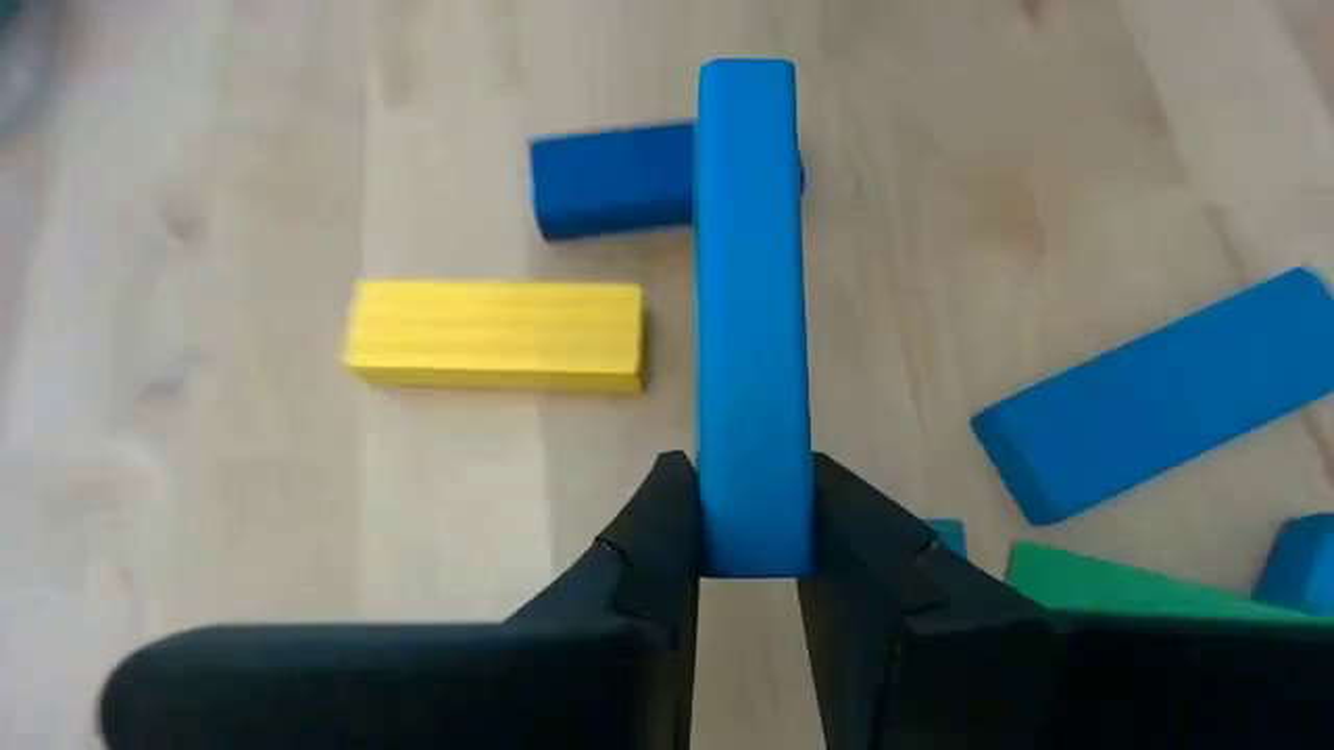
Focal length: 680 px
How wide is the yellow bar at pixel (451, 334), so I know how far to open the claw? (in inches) 1.0 inches or so.
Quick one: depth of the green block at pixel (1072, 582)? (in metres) It's roughly 0.149 metres from the lens.
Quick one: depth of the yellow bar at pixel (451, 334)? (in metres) Around 0.165 metres.
